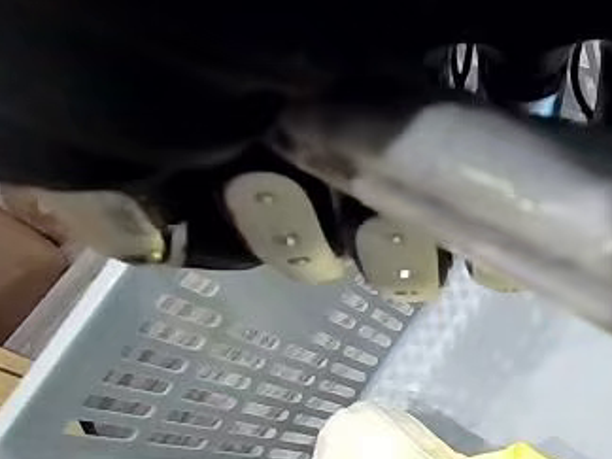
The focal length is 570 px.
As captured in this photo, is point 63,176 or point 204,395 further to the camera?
point 204,395

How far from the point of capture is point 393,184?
2.48 inches

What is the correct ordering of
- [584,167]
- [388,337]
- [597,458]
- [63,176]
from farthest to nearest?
1. [388,337]
2. [597,458]
3. [63,176]
4. [584,167]

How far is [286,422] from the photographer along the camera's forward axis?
336mm

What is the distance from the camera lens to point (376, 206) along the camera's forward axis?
6.9cm

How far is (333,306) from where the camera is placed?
32.0cm

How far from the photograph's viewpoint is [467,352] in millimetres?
332

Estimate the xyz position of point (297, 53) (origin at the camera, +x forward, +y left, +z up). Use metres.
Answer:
(0.061, 0.000, 0.017)

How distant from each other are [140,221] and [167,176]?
1.1 centimetres

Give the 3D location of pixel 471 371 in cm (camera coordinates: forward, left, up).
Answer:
(32.4, -9.8, -8.4)

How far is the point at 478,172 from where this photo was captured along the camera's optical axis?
0.06m

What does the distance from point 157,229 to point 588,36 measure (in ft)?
0.21

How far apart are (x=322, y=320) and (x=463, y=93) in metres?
0.27

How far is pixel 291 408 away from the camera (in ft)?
1.09

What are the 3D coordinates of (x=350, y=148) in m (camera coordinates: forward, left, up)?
(0.066, -0.005, 0.009)

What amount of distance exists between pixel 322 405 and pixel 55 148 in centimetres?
30.2

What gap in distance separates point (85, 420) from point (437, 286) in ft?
0.75

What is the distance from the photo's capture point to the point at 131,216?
87mm

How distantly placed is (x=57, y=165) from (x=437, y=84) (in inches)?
1.72

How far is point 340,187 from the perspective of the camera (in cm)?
7.3

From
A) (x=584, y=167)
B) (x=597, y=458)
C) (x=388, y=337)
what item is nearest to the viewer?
(x=584, y=167)

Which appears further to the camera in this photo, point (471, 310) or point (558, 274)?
point (471, 310)

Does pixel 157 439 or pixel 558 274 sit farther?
pixel 157 439
